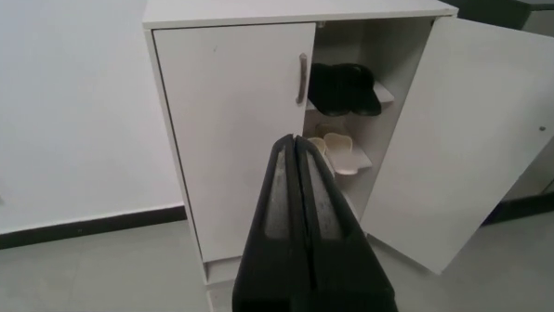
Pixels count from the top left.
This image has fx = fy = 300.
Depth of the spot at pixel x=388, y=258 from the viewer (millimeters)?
About 1014 mm.

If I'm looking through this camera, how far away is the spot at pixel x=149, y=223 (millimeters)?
About 1041 mm.

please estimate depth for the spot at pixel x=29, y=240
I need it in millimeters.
About 958 mm.

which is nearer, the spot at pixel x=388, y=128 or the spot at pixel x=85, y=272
The spot at pixel x=388, y=128.

